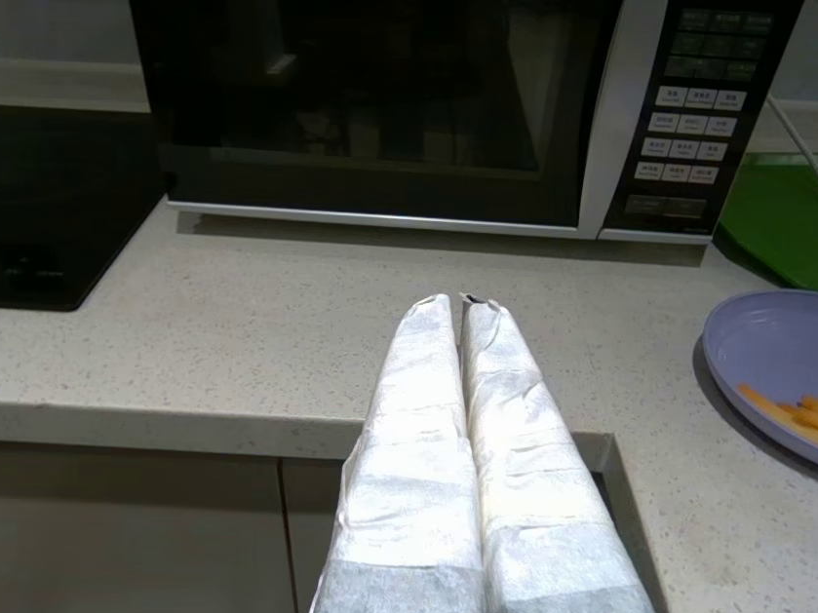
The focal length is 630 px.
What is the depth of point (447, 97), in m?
0.48
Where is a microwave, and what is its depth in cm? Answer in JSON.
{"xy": [450, 108], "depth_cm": 49.0}
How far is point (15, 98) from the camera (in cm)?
82.2
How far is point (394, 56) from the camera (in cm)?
46.6
